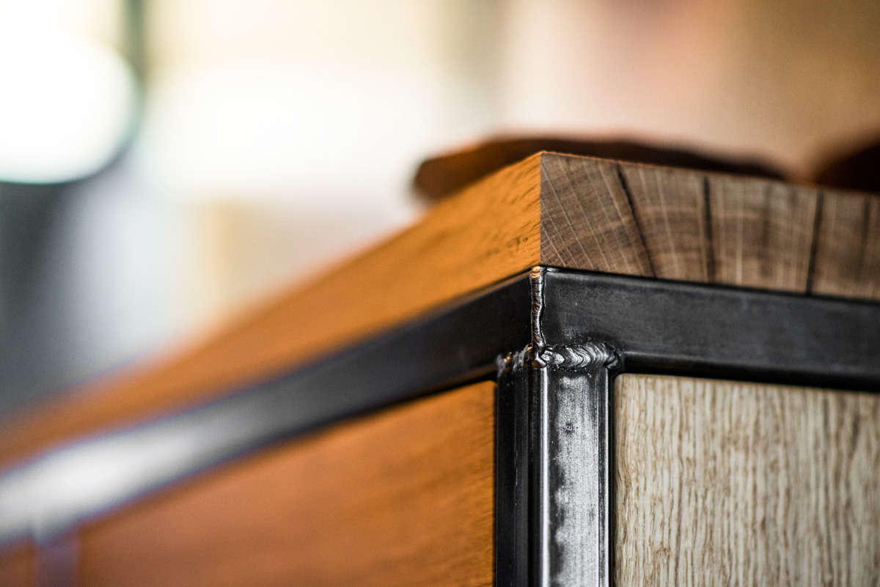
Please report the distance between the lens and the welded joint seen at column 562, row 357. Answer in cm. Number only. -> 35.5
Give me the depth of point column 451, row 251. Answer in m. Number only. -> 0.417
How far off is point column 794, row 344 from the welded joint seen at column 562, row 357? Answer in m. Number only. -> 0.080
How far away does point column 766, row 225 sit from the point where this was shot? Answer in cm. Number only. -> 38.1
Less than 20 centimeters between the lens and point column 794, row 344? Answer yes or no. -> No
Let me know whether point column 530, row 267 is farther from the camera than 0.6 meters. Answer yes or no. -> No
